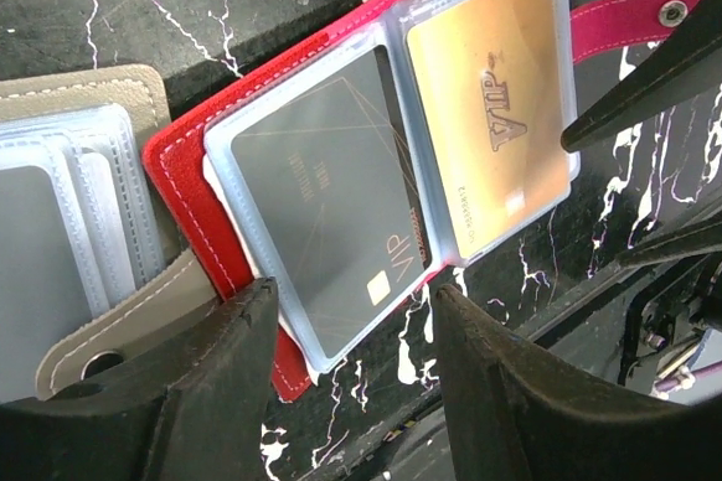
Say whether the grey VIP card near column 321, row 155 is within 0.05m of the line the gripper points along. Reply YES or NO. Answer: YES.
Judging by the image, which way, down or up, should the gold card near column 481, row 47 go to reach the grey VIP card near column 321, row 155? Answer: down
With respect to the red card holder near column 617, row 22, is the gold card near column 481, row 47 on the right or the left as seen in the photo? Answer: left
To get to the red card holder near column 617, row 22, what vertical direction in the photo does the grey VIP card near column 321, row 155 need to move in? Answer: up
